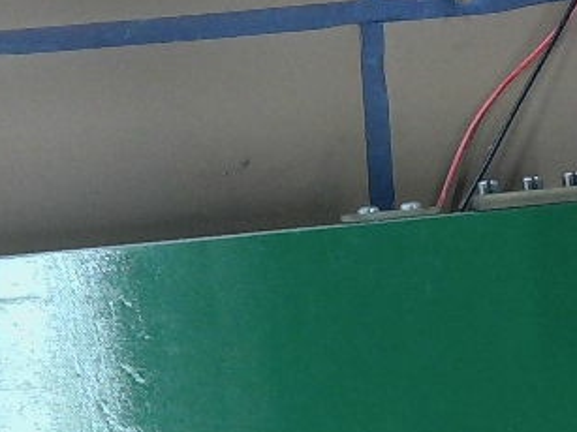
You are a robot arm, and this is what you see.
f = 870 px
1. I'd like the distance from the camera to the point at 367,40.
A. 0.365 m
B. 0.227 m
A
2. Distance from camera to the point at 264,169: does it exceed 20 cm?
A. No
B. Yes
B
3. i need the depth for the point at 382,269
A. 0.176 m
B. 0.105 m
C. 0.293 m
C
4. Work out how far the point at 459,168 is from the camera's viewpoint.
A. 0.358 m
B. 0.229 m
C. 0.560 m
A
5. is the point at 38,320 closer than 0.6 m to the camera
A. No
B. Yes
B
